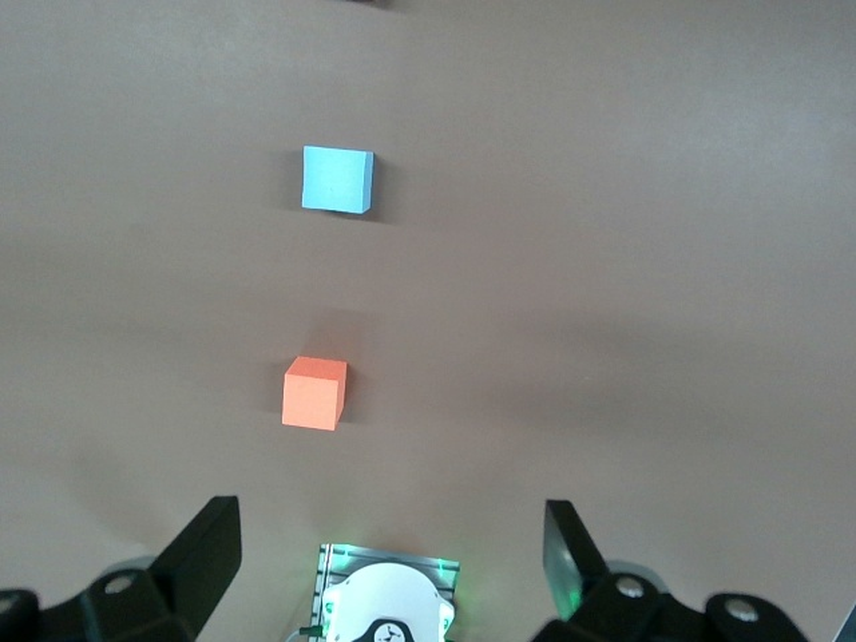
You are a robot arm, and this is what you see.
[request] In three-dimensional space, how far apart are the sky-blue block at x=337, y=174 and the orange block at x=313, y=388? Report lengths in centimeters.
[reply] 23.2 centimetres
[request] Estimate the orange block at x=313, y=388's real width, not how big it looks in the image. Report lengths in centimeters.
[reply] 6.5 centimetres
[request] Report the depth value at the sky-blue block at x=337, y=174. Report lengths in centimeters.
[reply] 50.6 centimetres
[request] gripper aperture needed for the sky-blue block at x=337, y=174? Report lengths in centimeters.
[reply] 6.5 centimetres
